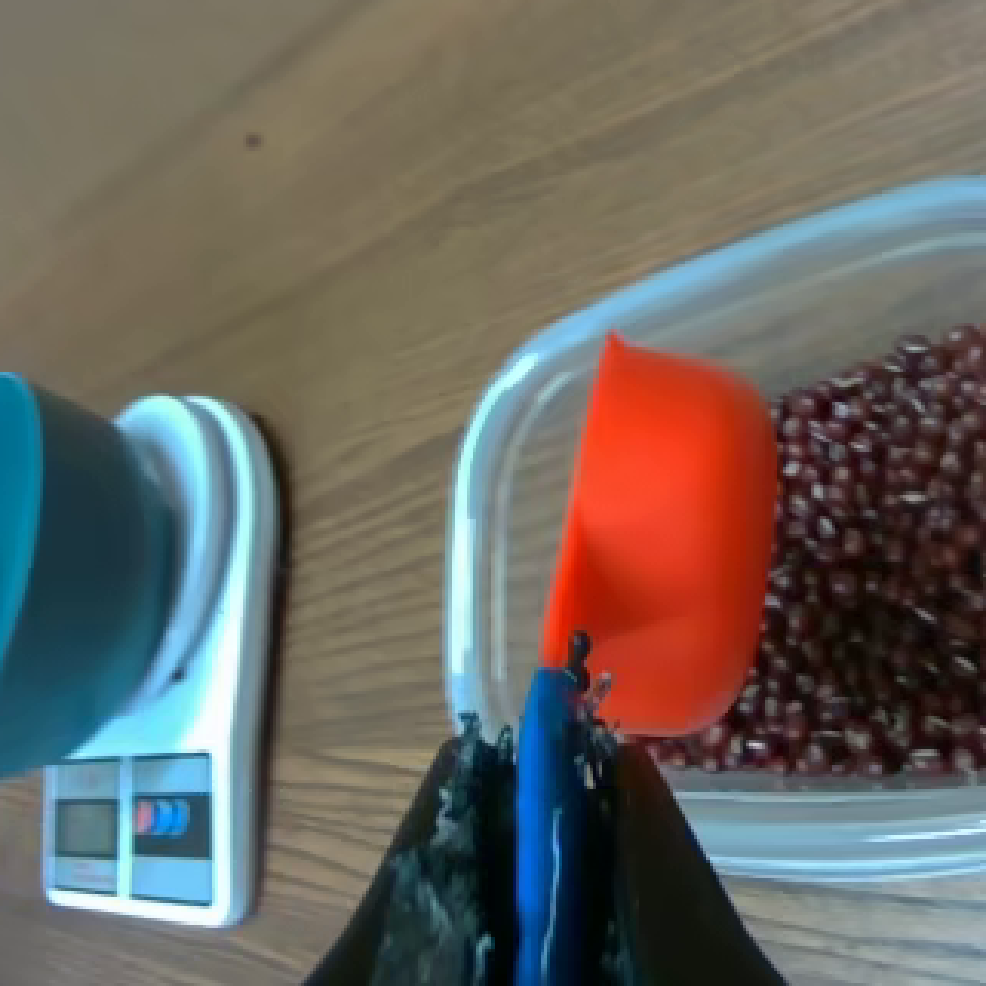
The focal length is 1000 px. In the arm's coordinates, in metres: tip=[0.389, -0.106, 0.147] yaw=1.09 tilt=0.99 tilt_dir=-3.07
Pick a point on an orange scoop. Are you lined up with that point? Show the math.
Orange scoop: at (665, 542)
Spot straight below the gripper: (917, 798)
Gap right in the image: about -0.010 m
Gap up in the image: about 0.033 m
Image right, in the arm's axes = (cos(yaw), sin(yaw)) = (cos(1.09), sin(1.09)) = (0.462, 0.887)
Image up, in the arm's axes = (-sin(yaw), cos(yaw)) = (-0.887, 0.462)
Move = gap right * image right + gap up * image up = -0.010 * (0.462, 0.887) + 0.033 * (-0.887, 0.462) = (-0.034, 0.006) m
New position = tip + move = (0.389, -0.106) + (-0.034, 0.006) = (0.355, -0.100) m
Distance to move = sqrt((-0.034)^2 + 0.006^2) = 0.035 m
Lined up (within 0.02 m)? 0.035 >= 0.02, so no
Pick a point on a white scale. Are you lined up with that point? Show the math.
White scale: at (152, 790)
Spot straight below the gripper: (917, 798)
Gap right in the image: about -0.342 m
Gap up in the image: about 0.002 m
Image right, in the arm's axes = (cos(yaw), sin(yaw)) = (cos(1.09), sin(1.09)) = (0.462, 0.887)
Image up, in the arm's axes = (-sin(yaw), cos(yaw)) = (-0.887, 0.462)
Move = gap right * image right + gap up * image up = -0.342 * (0.462, 0.887) + 0.002 * (-0.887, 0.462) = (-0.160, -0.302) m
New position = tip + move = (0.389, -0.106) + (-0.160, -0.302) = (0.229, -0.408) m
Distance to move = sqrt((-0.160)^2 + (-0.302)^2) = 0.342 m
Lined up (within 0.02 m)? 0.342 >= 0.02, so no
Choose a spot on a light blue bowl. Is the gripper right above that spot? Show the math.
Light blue bowl: at (23, 591)
Spot straight below the gripper: (917, 798)
Gap right in the image: about -0.292 m
Gap up in the image: about 0.065 m
Image right, in the arm's axes = (cos(yaw), sin(yaw)) = (cos(1.09), sin(1.09)) = (0.462, 0.887)
Image up, in the arm's axes = (-sin(yaw), cos(yaw)) = (-0.887, 0.462)
Move = gap right * image right + gap up * image up = -0.292 * (0.462, 0.887) + 0.065 * (-0.887, 0.462) = (-0.193, -0.229) m
New position = tip + move = (0.389, -0.106) + (-0.193, -0.229) = (0.196, -0.335) m
Distance to move = sqrt((-0.193)^2 + (-0.229)^2) = 0.299 m
Lined up (within 0.02 m)? 0.299 >= 0.02, so no
